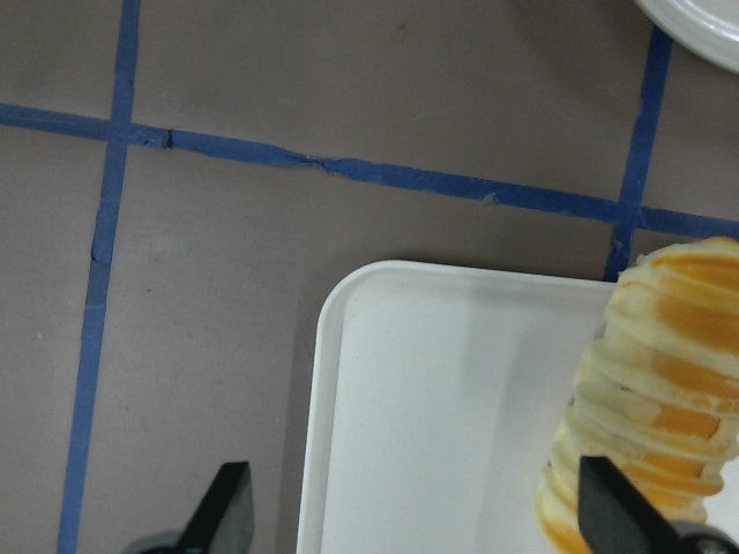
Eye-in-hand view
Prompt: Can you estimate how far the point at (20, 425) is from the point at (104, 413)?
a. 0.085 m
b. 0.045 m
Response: b

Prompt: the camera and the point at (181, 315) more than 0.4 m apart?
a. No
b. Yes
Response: a

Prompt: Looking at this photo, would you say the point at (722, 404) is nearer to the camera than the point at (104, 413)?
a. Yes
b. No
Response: a

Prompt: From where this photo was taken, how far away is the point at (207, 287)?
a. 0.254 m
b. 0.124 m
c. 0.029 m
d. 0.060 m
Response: a

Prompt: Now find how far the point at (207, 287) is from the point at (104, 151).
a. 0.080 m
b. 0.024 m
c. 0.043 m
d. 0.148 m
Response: a

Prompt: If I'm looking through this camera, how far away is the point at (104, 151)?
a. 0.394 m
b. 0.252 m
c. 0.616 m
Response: b

